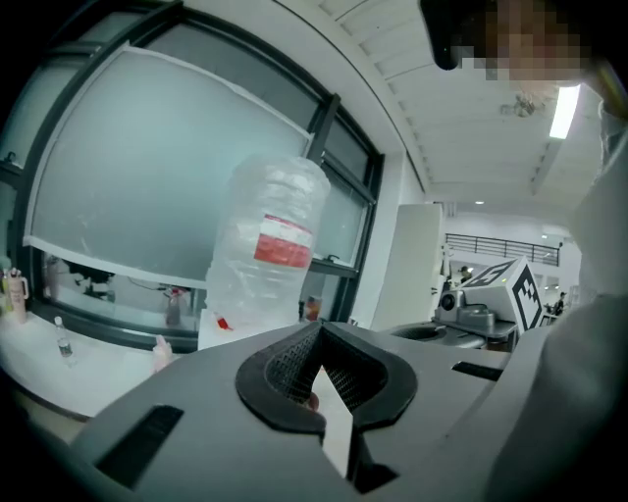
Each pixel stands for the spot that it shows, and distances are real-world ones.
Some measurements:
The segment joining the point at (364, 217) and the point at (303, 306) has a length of 114 cm.
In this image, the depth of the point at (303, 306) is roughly 151 cm.
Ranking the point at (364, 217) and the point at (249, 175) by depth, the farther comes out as the point at (364, 217).
